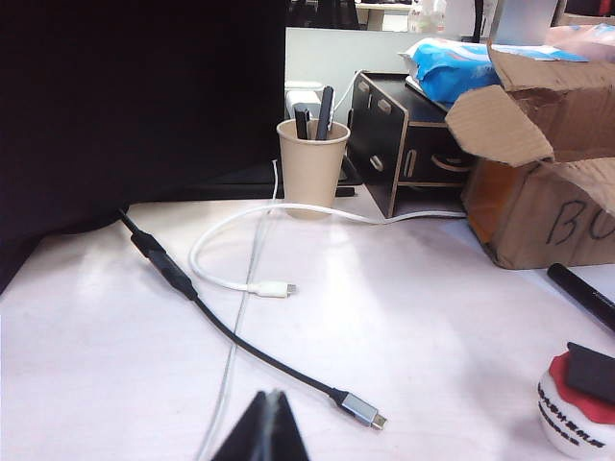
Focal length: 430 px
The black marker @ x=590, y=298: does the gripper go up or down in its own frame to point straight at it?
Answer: down
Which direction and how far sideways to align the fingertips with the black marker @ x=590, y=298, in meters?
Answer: right: 0.235
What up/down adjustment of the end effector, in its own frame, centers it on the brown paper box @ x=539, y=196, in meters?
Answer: down: 0.069
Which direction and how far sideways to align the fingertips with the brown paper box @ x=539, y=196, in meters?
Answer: right: 0.189
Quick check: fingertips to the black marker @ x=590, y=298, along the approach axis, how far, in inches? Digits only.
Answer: 9.0
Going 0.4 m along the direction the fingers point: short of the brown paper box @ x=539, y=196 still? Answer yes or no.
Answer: no
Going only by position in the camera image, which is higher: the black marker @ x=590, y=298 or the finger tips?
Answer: the black marker @ x=590, y=298
